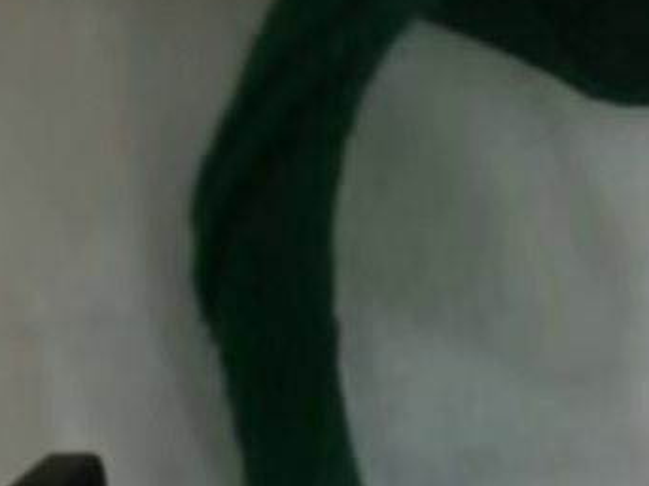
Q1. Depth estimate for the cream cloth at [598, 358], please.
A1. I'd estimate 15.9 cm.

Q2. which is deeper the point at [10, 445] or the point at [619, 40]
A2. The point at [10, 445], it's more distant.

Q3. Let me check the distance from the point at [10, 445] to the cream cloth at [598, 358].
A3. It comes to 8.5 cm.

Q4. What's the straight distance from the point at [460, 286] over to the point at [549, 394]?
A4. About 2.1 cm apart.

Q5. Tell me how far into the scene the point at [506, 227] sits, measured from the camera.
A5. It's 15.5 cm away.

